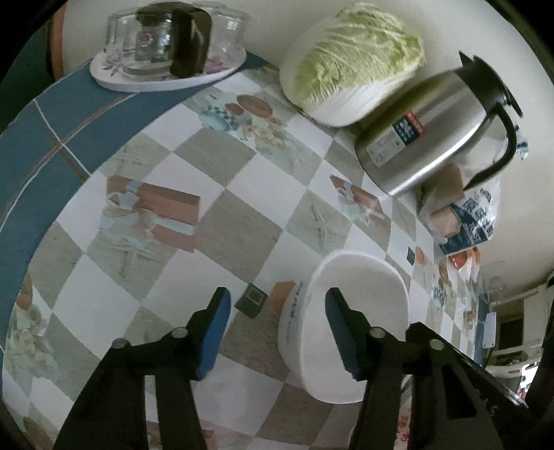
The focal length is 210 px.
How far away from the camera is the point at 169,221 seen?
0.16m

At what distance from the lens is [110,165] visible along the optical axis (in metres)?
0.15

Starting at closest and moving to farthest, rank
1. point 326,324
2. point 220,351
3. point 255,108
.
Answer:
point 220,351, point 326,324, point 255,108

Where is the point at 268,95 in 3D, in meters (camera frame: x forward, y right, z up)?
(0.263, -0.011, 0.210)

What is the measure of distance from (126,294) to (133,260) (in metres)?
0.03

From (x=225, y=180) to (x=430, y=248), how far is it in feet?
1.17

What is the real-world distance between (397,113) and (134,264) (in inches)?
13.68

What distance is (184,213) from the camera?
16.6cm

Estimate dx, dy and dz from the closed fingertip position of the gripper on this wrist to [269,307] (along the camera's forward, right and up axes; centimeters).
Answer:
(4.0, -0.6, -2.4)

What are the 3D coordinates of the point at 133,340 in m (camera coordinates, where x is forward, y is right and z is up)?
(0.118, -0.106, -0.076)

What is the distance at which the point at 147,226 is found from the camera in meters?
0.15

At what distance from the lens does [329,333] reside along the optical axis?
0.596 ft

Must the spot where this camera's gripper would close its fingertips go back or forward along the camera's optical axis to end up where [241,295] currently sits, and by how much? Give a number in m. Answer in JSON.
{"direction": "forward", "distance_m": 0.034}

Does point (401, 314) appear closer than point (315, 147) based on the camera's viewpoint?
Yes

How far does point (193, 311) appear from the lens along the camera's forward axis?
0.15 m

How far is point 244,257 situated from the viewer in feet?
0.58

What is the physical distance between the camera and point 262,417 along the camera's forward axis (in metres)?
0.13

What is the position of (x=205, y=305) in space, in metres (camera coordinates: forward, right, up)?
(0.151, -0.054, -0.052)

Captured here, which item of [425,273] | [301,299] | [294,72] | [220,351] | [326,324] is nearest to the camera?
[301,299]

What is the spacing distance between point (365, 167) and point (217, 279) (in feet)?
0.87

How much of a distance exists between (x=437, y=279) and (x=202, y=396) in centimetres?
39.1

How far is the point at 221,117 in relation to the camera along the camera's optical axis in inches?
8.43

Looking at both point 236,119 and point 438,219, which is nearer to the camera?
point 236,119

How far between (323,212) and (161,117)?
211mm

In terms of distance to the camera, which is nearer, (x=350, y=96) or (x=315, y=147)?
(x=350, y=96)

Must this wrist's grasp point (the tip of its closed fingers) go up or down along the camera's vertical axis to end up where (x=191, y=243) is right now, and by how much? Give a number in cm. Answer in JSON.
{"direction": "up", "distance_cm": 3.0}

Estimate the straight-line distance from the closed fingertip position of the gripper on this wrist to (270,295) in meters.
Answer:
0.05
